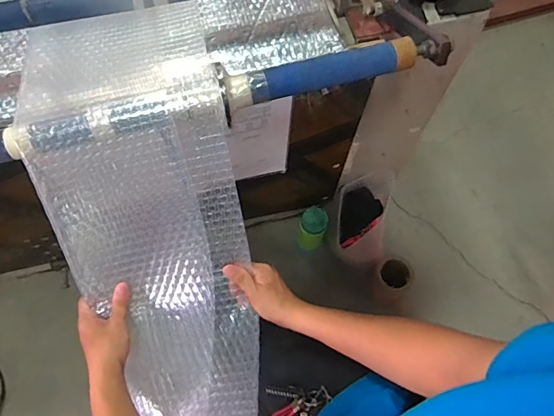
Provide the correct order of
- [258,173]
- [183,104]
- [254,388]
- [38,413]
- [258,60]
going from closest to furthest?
[183,104]
[254,388]
[258,60]
[258,173]
[38,413]

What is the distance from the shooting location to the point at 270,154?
32.76 inches

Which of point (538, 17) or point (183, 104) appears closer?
point (183, 104)

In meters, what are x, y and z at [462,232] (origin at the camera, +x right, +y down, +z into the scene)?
(0.553, 0.068, 1.310)

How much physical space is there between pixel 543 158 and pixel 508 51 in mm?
394

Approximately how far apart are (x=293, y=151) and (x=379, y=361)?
47.8 centimetres

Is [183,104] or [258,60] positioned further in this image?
[258,60]

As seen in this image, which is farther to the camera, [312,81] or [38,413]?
[38,413]

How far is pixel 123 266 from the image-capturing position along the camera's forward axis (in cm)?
54.2

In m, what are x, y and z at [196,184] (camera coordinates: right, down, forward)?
(-0.097, -0.029, 0.501)

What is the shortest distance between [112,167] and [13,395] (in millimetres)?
999

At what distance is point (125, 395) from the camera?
1.549 feet

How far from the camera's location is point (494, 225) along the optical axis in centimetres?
131.3

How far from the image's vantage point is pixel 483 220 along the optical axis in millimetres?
1315

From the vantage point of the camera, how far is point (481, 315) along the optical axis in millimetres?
1252

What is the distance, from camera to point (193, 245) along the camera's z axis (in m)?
0.526

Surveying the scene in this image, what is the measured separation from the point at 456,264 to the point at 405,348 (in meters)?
0.935

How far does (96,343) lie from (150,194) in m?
0.189

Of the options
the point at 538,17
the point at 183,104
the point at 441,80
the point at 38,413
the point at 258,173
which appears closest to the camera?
the point at 183,104

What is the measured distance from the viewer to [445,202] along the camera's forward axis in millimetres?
1329

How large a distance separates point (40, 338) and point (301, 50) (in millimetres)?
1093

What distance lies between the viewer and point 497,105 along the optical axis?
144.4cm

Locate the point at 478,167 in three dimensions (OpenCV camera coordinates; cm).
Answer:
(63.2, -13.2, 137.0)
